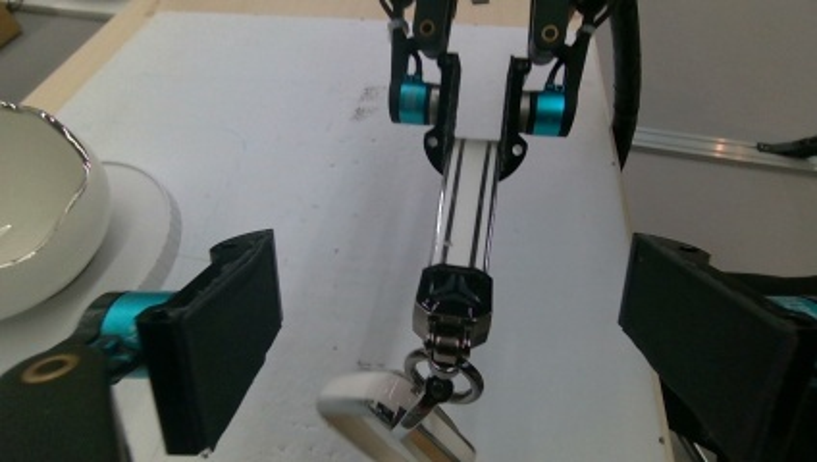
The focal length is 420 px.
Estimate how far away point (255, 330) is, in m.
0.088
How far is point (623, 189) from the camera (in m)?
0.315
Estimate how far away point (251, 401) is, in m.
0.236
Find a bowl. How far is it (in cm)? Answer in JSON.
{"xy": [54, 193], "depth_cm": 27.4}
